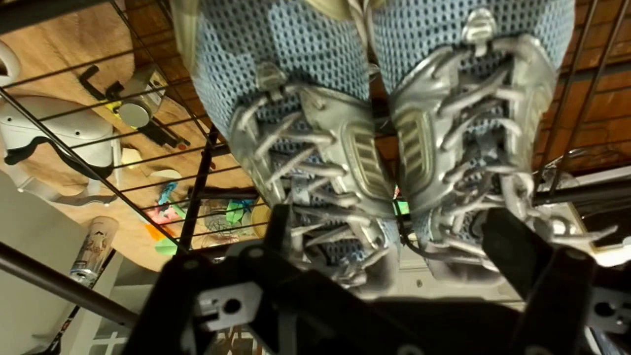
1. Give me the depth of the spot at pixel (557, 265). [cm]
Roughly 10.7 cm.
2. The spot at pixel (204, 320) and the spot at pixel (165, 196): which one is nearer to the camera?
The spot at pixel (204, 320).
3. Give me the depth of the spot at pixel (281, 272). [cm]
Roughly 10.2 cm.
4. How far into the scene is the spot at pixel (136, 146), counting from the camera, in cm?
Roughly 70.5 cm.
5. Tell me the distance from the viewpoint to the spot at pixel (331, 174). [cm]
Roughly 18.3 cm.
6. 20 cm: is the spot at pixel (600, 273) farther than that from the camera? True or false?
False.
